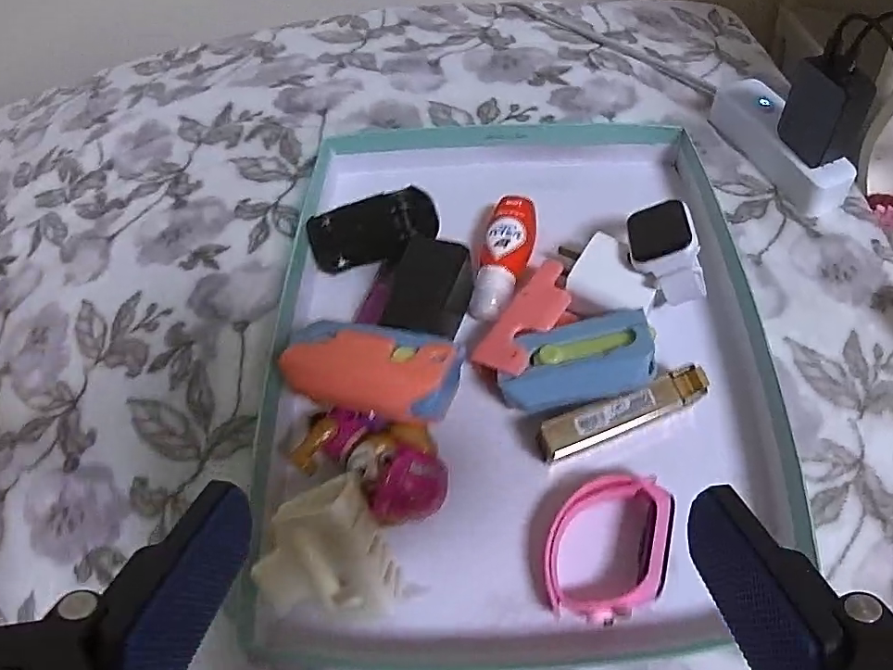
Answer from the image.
Tell me whether the blue case at pixel (575, 368) is left or right of the black toy car in the image. Right.
If the black toy car stays put, does the cream hair clip need a nudge closer to the camera or farther from the camera to meet it? Farther.
How do I get the blue case at pixel (575, 368) to the location of the cream hair clip at pixel (329, 547)? Answer in camera directions: left/right, up/down, forward/back. I need it in inches. Left by 3.8 inches, down by 2.5 inches, back by 1.7 inches.
Take the black toy car as the reference point: in the frame, is the cream hair clip up or down from it? Down.
Is the black toy car skinnier than 0.6 inches? Nope.
